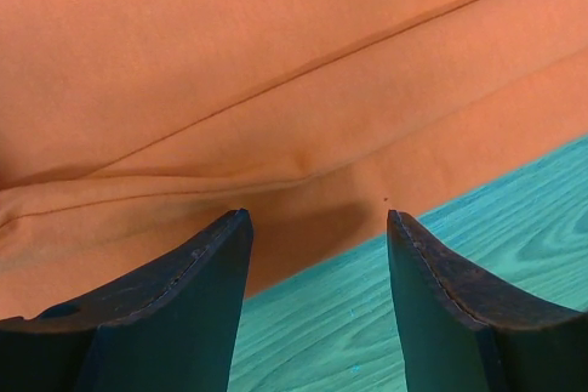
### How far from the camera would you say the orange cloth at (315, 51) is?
147 mm

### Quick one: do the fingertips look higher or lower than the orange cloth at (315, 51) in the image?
lower

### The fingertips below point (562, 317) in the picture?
no

